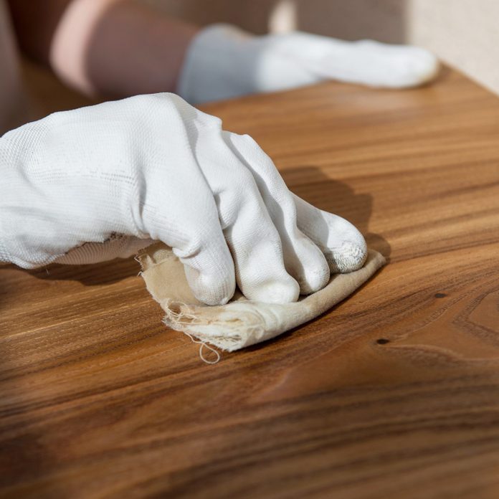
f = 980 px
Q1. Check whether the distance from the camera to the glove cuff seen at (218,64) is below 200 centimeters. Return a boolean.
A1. True

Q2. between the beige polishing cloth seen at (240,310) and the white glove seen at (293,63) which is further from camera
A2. white glove

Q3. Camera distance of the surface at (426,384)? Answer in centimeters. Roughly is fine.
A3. 39

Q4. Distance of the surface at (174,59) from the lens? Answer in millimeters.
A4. 798

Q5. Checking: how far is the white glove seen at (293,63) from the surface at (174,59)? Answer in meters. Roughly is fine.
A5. 0.12

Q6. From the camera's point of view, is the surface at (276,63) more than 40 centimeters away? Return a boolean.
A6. True

